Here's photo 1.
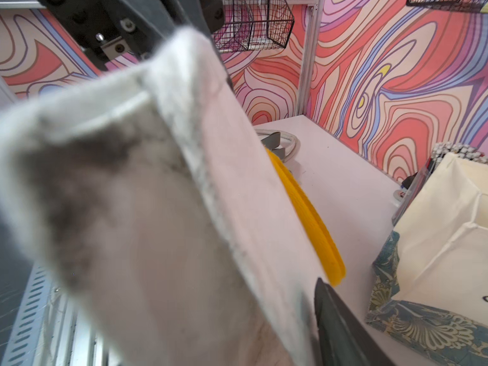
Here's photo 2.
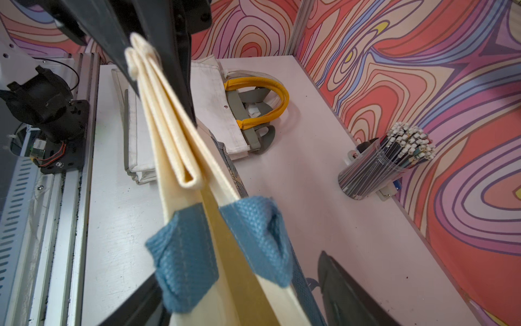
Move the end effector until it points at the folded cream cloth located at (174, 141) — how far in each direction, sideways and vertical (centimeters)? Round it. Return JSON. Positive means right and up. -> {"right_cm": -3, "up_cm": 6}
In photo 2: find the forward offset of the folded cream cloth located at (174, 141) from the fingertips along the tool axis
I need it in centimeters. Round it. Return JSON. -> {"estimate_cm": 1}
